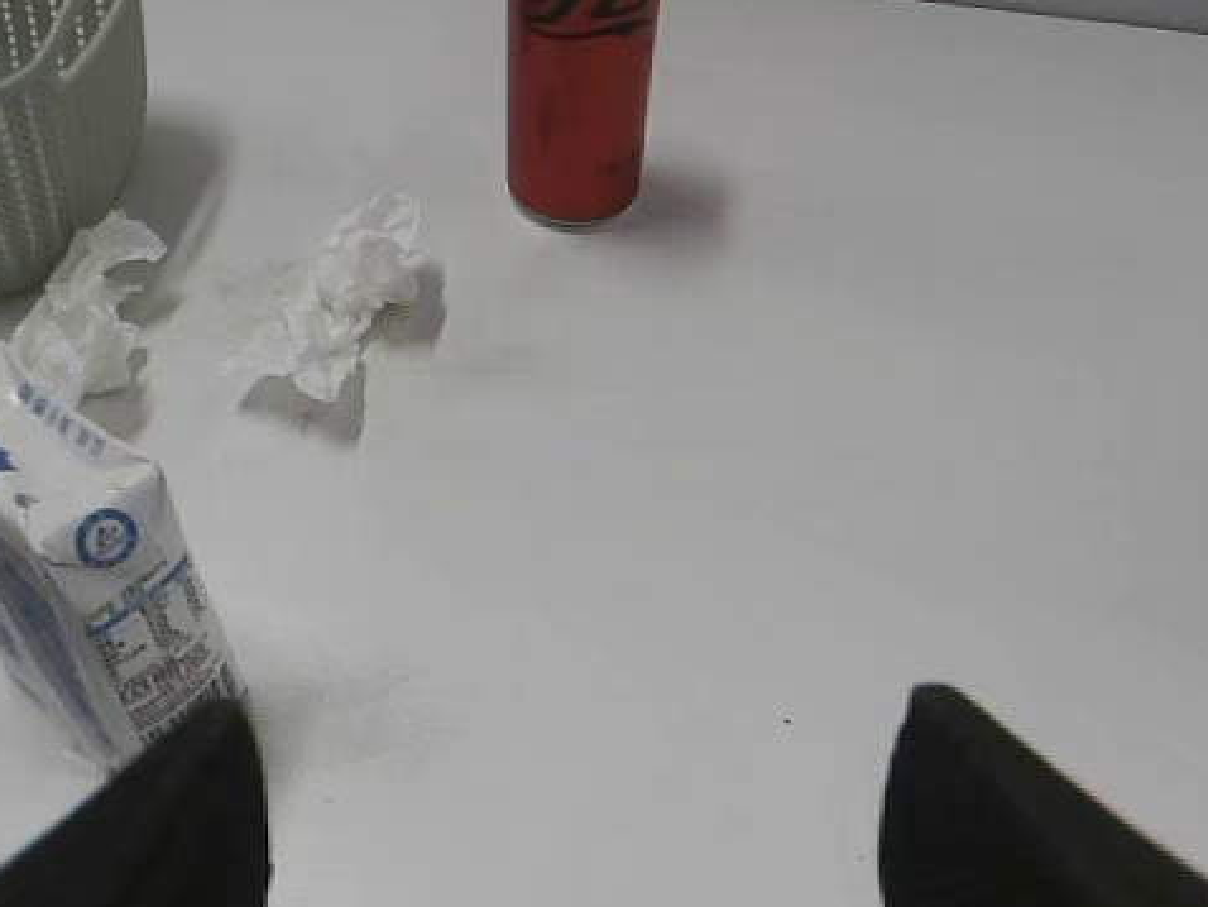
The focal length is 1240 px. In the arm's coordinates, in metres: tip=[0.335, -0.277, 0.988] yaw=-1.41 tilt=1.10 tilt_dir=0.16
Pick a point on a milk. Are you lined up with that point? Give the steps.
Milk: at (64, 569)
Where the gripper would land if it went straight down: below the picture
Offset right in the picture ≈ -0.100 m
Offset up in the picture ≈ 0.094 m
Picture right, in the arm's axes = (cos(yaw), sin(yaw)) = (cos(-1.41), sin(-1.41)) = (0.160, -0.987)
Picture up, in the arm's axes = (-sin(yaw), cos(yaw)) = (0.987, 0.160)
Move = offset right · picture right + offset up · picture up = -0.100 · (0.160, -0.987) + 0.094 · (0.987, 0.160) = (0.077, 0.114) m
Target = tip + move = (0.335, -0.277) + (0.077, 0.114) = (0.412, -0.163) m
Length of the move = √(0.077² + 0.114²) = 0.138 m
Lined up (within 0.02 m)? 0.138 ≥ 0.02, so no
